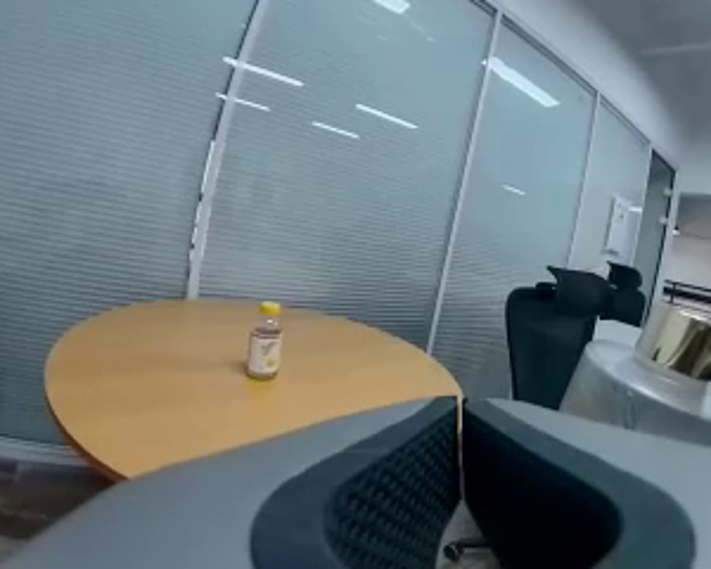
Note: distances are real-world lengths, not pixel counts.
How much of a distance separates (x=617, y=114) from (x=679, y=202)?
1.932 metres

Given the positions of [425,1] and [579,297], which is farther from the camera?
[425,1]

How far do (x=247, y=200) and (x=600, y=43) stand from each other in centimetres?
258.0

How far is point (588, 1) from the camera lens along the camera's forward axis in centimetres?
164.5

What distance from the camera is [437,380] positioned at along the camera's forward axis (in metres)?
0.971

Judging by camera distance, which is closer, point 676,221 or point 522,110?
point 522,110

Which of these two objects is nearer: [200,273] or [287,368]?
[287,368]

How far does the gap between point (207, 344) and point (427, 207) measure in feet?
3.607

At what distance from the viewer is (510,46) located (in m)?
1.542

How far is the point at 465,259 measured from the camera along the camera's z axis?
1791 mm

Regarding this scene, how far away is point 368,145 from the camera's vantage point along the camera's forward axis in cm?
143.4

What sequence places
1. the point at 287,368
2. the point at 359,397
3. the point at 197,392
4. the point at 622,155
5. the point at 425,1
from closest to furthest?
the point at 197,392 < the point at 359,397 < the point at 287,368 < the point at 425,1 < the point at 622,155

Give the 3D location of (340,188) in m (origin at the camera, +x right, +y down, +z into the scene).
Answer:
(-0.071, -0.384, 1.441)

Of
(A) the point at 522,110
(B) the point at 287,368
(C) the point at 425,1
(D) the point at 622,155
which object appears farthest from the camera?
(D) the point at 622,155

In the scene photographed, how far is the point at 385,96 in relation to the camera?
1.391 m

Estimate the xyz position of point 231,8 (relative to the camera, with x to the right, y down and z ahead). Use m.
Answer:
(-0.505, -0.947, 1.082)

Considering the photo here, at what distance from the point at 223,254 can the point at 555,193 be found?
1.887 m

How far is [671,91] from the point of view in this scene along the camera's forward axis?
7.658 feet

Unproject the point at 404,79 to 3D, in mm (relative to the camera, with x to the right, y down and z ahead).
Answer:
(175, -889, 1397)

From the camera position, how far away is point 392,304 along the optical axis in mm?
1688

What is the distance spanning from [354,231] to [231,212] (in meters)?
0.494

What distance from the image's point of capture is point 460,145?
5.235 feet

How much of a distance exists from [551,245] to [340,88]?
1.613 metres
